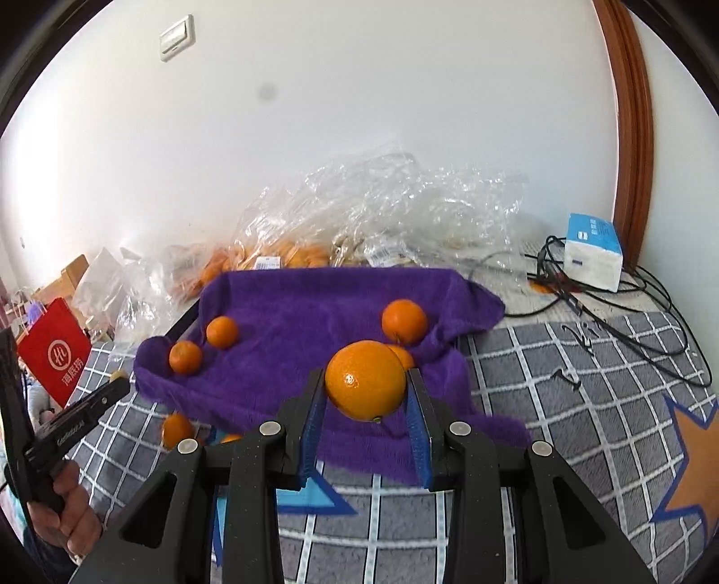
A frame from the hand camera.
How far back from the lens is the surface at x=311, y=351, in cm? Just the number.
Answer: 26.7
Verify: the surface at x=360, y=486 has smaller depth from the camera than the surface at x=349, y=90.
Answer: Yes
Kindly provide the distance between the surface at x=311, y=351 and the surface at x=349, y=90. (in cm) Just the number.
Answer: 37.4
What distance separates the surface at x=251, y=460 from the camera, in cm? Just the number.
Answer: 6.0
